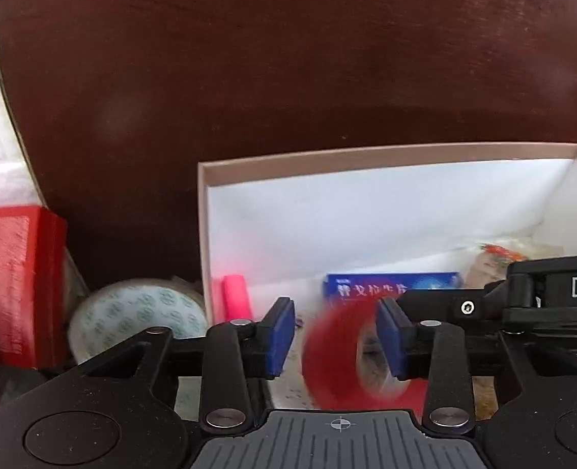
Question: From where this photo was taken, how far away is the pink-rimmed white box seen at x=373, y=161 in centimeters? Just the number.
Answer: 21.7

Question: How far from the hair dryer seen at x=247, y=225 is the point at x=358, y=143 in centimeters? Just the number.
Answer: Not visible.

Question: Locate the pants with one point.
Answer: Pants not visible.

